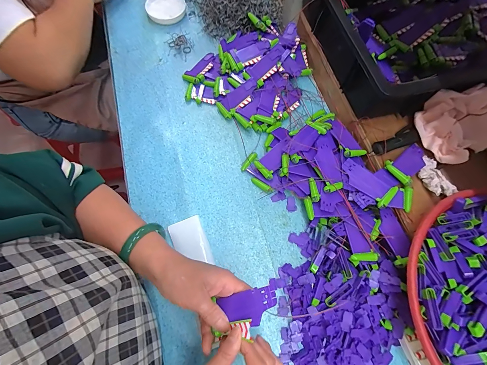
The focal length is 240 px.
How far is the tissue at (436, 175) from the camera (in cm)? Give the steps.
Edge pixels: (423, 156), (452, 194)
Real size ≈ 7.7 cm
Size in the image = √((452 - 423)² + (194 - 156)²) = 48 px
Depth = focal length · real size / size in the image = 240 · 7.7 / 48 = 38.5 cm
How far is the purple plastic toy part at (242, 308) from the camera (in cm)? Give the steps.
Edge pixels: (218, 305), (275, 290)
Real size ≈ 6.7 cm
Size in the image = √((275 - 218)² + (305 - 290)²) = 59 px
Depth = focal length · real size / size in the image = 240 · 6.7 / 59 = 27.3 cm
